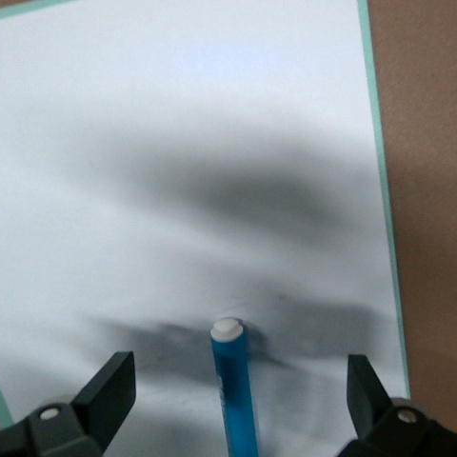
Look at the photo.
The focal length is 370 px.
The blue marker located at x=229, y=347 lies roughly 1.1 centimeters from the fingertips.
